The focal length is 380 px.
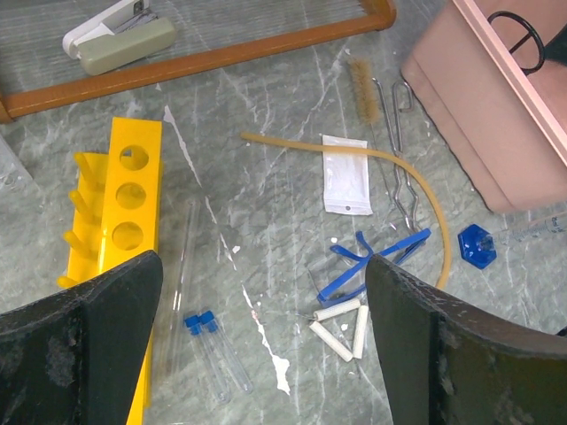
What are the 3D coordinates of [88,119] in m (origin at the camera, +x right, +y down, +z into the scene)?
(-0.201, -0.095, 0.389)

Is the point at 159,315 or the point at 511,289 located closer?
the point at 159,315

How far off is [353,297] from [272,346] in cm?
10.5

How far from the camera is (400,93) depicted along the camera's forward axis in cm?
52.8

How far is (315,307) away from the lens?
40.5cm

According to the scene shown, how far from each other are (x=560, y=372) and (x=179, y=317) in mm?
351

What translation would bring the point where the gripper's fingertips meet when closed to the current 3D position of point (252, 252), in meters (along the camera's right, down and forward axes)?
(-0.024, 0.024, 0.252)

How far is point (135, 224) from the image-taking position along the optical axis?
0.29m

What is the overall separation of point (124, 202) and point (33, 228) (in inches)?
4.83

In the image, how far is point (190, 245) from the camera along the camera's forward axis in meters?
0.38

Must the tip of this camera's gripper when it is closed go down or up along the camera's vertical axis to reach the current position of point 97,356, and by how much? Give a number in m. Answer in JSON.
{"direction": "down", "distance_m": 0.018}

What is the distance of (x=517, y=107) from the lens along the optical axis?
0.40 metres

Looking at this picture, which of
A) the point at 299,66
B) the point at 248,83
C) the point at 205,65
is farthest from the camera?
the point at 299,66

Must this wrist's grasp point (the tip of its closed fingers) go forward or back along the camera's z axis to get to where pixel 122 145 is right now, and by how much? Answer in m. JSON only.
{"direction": "forward", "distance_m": 0.152}

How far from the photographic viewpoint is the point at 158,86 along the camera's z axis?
0.42 metres

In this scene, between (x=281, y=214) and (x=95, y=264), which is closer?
(x=95, y=264)

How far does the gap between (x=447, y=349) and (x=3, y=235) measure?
0.39m

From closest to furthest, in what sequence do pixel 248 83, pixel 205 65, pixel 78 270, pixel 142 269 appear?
1. pixel 142 269
2. pixel 78 270
3. pixel 205 65
4. pixel 248 83

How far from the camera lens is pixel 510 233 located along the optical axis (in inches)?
20.26

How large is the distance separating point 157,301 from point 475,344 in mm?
112

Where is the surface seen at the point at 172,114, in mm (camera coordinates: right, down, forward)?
(-122, -108, 419)

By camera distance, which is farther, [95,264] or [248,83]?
[248,83]

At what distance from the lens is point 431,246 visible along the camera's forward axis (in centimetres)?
47.0

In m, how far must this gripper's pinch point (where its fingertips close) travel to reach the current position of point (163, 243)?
0.25

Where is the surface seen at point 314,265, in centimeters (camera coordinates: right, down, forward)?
(3.4, 5.7, 41.7)

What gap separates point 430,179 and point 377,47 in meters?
0.20

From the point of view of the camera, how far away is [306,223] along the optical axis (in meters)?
0.43
